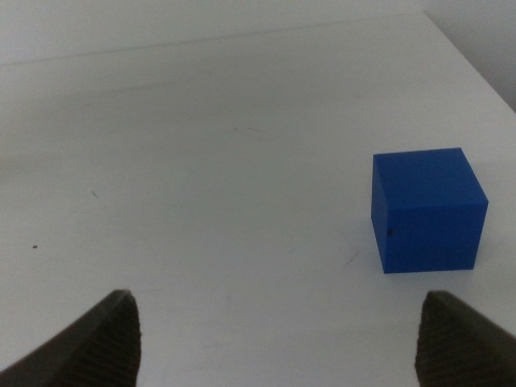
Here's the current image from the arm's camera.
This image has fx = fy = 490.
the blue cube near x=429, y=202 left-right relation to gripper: right
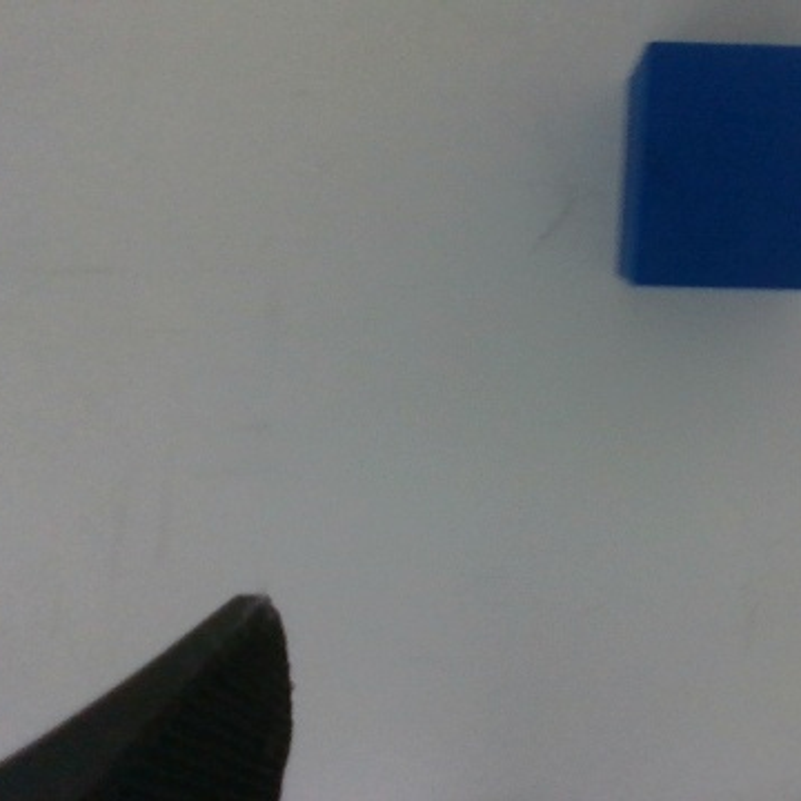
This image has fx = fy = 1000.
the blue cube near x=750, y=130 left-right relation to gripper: right
